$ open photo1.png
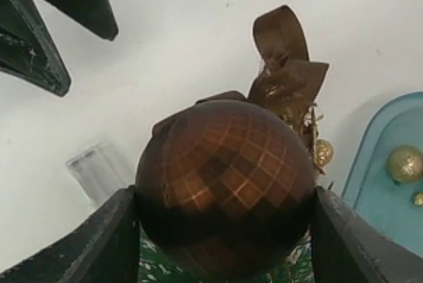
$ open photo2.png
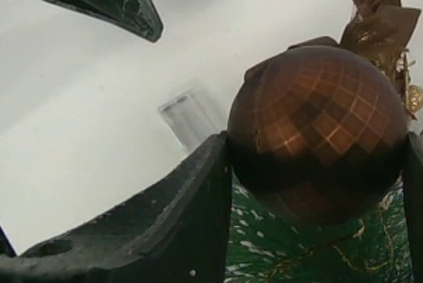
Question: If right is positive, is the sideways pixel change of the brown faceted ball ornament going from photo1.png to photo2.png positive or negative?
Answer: Positive.

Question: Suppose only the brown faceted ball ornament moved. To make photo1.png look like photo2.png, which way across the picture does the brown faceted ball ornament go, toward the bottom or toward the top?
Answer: Toward the top.

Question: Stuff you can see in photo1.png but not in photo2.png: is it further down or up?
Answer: Up.

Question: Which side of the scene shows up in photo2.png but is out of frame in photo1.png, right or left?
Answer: Left.

